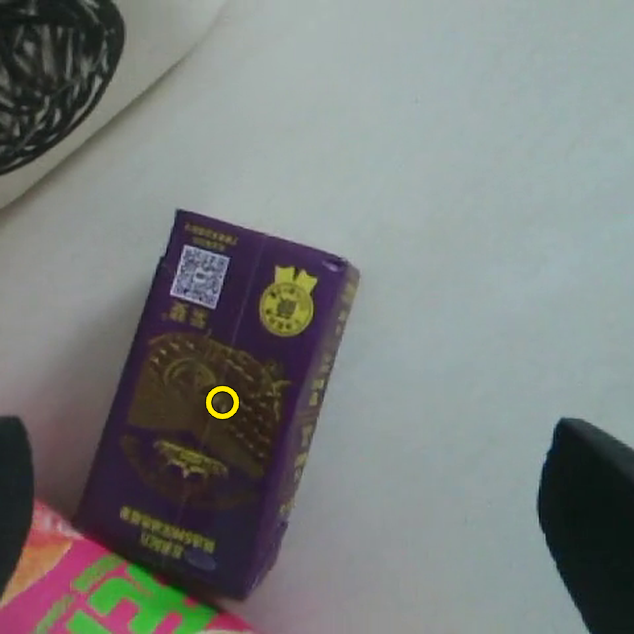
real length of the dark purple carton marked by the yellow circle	3.4 inches.
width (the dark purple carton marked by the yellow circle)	2.1 inches.
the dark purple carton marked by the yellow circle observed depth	6.3 inches.
